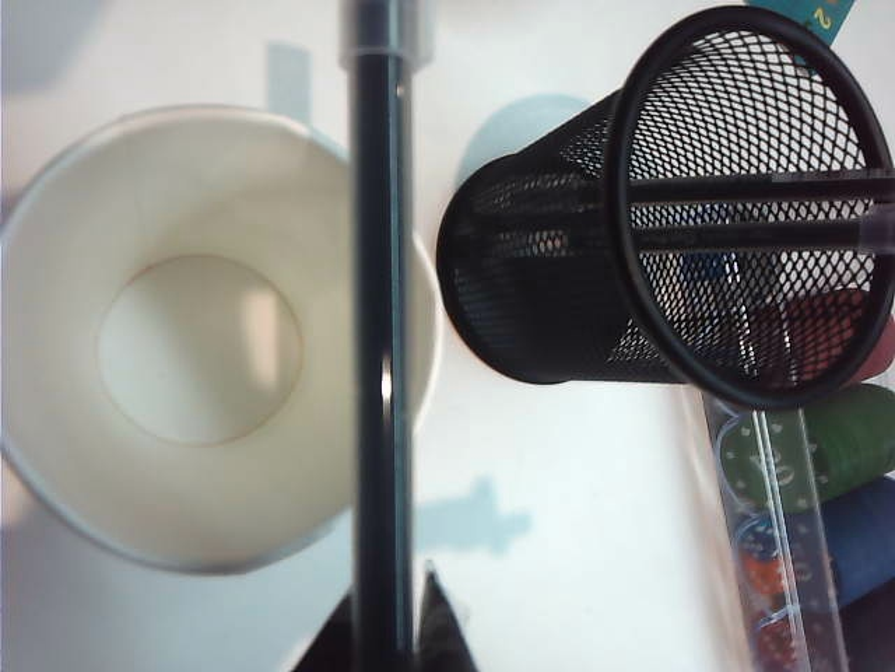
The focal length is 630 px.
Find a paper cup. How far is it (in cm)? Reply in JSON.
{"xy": [196, 336], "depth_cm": 17.6}
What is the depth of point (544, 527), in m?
0.226
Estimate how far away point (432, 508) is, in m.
0.208
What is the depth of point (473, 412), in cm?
21.6
